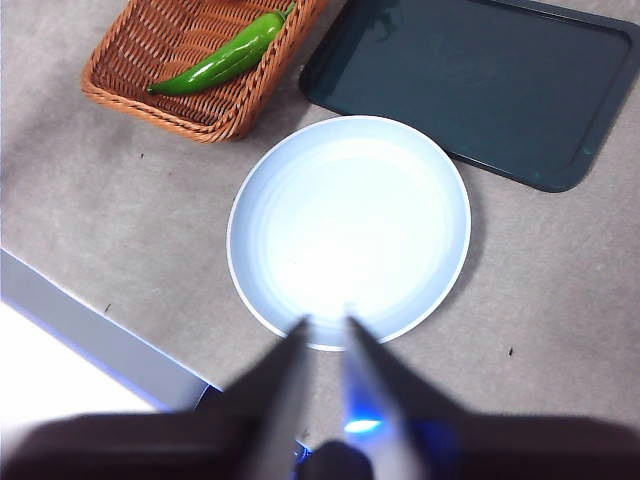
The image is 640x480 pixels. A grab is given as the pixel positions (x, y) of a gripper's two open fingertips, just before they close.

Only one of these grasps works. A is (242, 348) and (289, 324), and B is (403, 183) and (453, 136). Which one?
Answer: B

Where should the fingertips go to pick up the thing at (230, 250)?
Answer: [[417, 179], [453, 155]]

